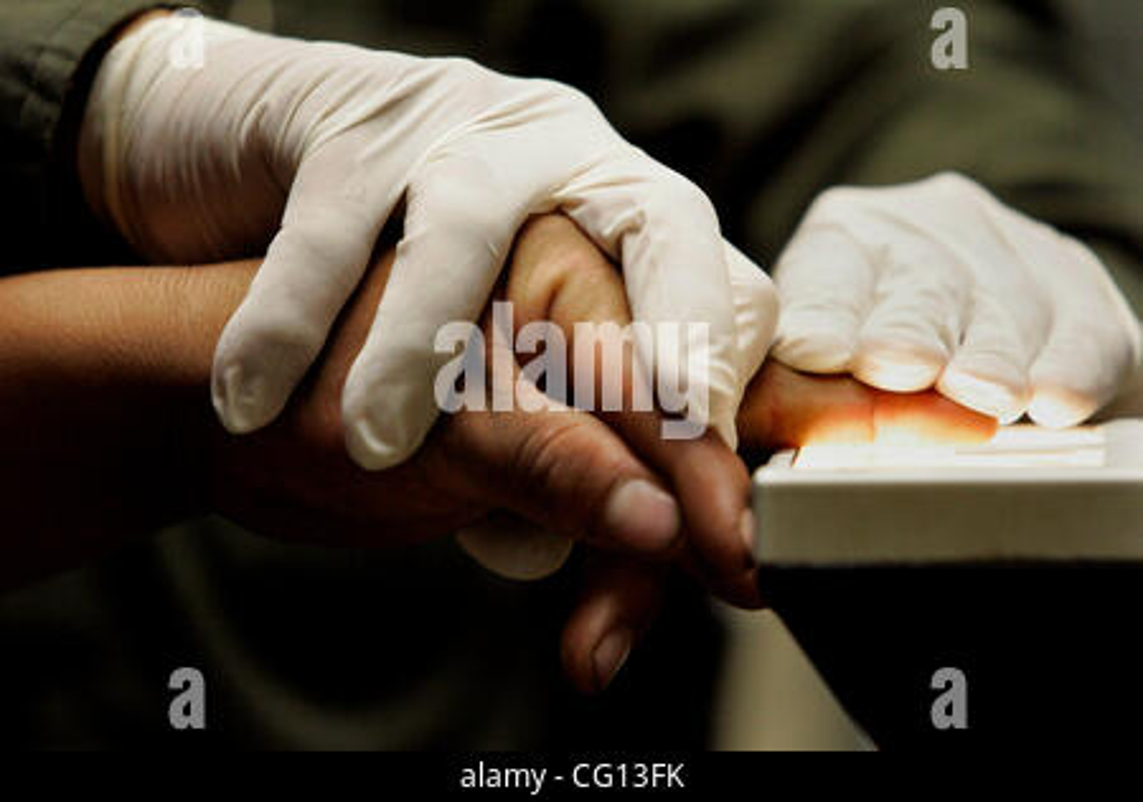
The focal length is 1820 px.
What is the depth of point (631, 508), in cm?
38.1
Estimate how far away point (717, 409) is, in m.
0.394
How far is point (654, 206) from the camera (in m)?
0.415
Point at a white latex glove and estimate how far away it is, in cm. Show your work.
Pixel: (346, 186)
Endpoints: (82, 140), (768, 323)
Size in pixels = √((768 − 82)² + (323 − 140)²) = 710 px
Actual size ≈ 17.0 cm
Distance from the camera = focal length × actual size / size in pixels = 1820 × 17.0 / 710 = 43.6 cm
